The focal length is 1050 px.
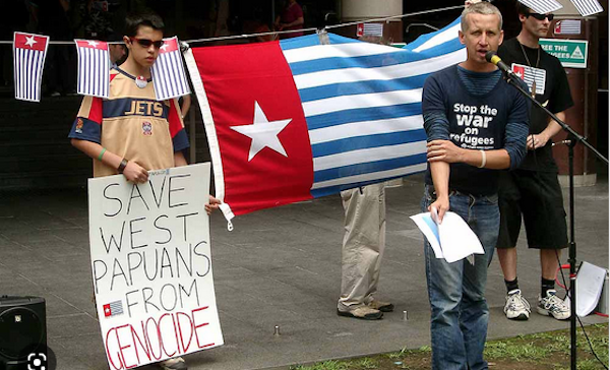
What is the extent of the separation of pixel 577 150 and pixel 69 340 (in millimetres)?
8493

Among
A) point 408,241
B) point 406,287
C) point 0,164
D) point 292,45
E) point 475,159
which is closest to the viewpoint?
point 475,159

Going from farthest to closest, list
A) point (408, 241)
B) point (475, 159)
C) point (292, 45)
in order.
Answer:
point (408, 241)
point (292, 45)
point (475, 159)

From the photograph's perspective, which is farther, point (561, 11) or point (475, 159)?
point (561, 11)

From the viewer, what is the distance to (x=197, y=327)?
620 cm

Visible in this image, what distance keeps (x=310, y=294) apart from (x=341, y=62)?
207 centimetres

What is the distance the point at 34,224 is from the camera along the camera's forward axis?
10.9 metres

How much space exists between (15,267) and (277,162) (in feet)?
11.2

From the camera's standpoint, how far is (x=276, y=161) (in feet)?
21.2

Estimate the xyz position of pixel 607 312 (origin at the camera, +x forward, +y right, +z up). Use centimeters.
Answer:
(541, 155, -65)

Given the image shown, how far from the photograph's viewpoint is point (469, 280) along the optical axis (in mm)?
5625

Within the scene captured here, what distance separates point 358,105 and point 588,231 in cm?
481

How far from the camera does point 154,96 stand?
5.91 m

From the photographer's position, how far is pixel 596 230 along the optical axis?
1072 cm

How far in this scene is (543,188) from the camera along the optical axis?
7285 millimetres

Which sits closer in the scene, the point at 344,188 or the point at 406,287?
the point at 344,188

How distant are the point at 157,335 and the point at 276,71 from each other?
1755 mm

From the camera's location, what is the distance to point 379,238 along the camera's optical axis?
7.15 m

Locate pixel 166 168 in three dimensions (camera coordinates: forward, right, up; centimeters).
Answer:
(601, -79, 10)

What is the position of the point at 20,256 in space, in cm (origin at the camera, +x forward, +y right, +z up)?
(934, -252, -64)

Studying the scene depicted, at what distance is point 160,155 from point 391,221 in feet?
18.1

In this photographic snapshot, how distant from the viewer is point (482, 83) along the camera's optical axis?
17.8 feet
